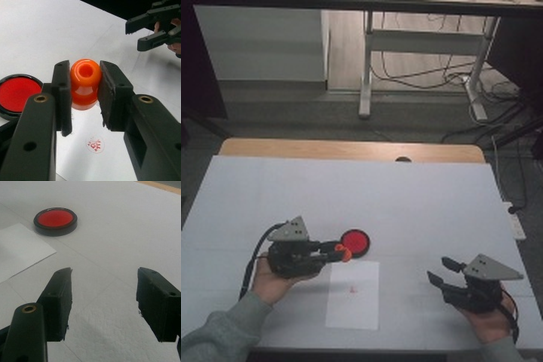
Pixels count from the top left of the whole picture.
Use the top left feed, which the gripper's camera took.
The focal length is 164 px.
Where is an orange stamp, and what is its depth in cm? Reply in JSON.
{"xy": [85, 83], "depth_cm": 10.1}
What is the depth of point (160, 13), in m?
0.27
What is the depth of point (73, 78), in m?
0.10
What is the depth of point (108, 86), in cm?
8.8
